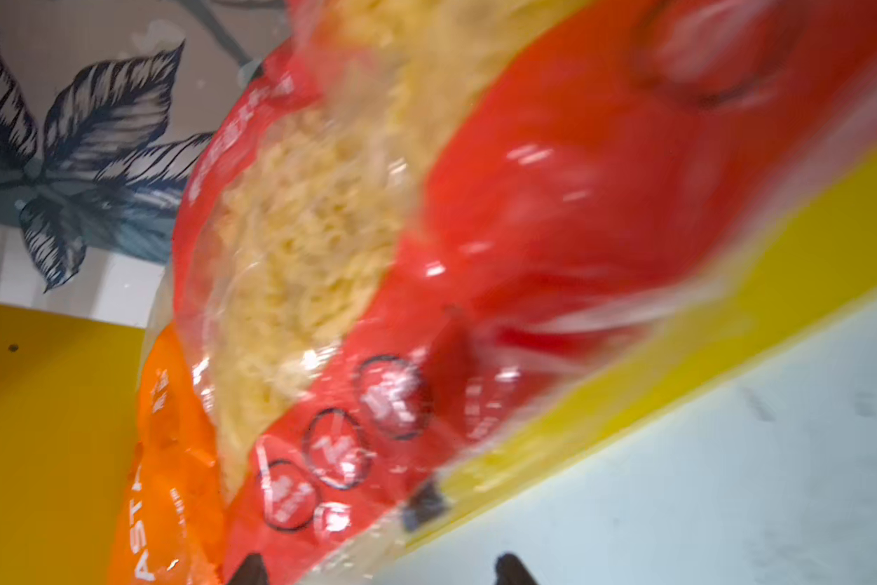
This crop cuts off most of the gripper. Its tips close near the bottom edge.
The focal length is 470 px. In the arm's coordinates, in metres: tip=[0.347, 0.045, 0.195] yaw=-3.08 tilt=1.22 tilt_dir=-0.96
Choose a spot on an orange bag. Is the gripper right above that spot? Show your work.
Orange bag: pixel (170, 525)
Going straight down, the gripper lands at: (750, 562)
Gap right in the picture: about -0.194 m
Gap up in the picture: about 0.017 m
Picture right, in the arm's axes = (cos(yaw), sin(yaw)) = (cos(-3.08), sin(-3.08)) = (-0.998, -0.062)
Picture up, in the arm's axes = (-sin(yaw), cos(yaw)) = (0.062, -0.998)
Move = gap right * picture right + gap up * picture up = -0.194 * (-0.998, -0.062) + 0.017 * (0.062, -0.998) = (0.195, -0.005) m
Goal = tip + move = (0.347, 0.045) + (0.195, -0.005) = (0.542, 0.040) m
Distance to move = sqrt(0.195^2 + (-0.005)^2) = 0.195 m
Lined up (within 0.02 m)? 0.195 >= 0.02, so no
